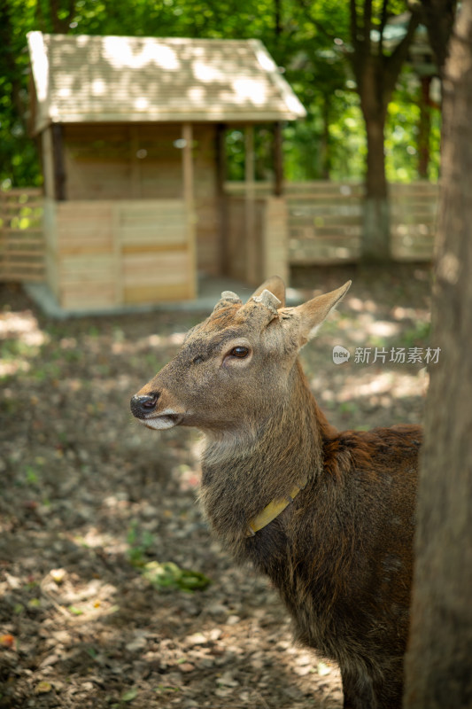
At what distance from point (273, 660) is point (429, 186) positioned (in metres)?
13.6

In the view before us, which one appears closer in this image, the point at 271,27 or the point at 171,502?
the point at 171,502

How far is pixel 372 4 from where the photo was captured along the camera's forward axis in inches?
512

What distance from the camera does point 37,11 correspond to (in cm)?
1173

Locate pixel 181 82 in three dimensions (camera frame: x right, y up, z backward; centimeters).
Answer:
(-97, 480, -1141)

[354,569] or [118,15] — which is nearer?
[354,569]

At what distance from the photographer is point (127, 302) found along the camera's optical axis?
11484 mm

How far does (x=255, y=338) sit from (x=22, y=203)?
39.3 feet

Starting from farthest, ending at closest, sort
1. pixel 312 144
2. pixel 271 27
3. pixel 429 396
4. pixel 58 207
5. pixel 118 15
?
pixel 312 144, pixel 271 27, pixel 118 15, pixel 58 207, pixel 429 396

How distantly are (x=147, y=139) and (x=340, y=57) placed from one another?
575 centimetres

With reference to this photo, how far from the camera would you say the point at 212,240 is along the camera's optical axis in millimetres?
14711

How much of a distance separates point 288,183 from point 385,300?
4418mm

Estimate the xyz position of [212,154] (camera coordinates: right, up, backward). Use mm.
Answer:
(-515, 4470, -14453)

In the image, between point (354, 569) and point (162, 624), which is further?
point (162, 624)

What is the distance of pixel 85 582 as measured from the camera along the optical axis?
14.5 ft

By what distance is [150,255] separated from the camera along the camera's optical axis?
11.4 m

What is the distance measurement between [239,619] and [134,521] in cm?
133

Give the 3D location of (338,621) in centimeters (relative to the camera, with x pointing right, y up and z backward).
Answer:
(45, -116, -280)

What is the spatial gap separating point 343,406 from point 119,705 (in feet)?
14.1

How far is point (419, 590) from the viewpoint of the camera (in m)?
1.87

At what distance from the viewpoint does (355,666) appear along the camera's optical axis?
2.83m

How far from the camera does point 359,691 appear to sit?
3.04 meters

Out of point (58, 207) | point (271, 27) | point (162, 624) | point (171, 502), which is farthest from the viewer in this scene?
point (271, 27)
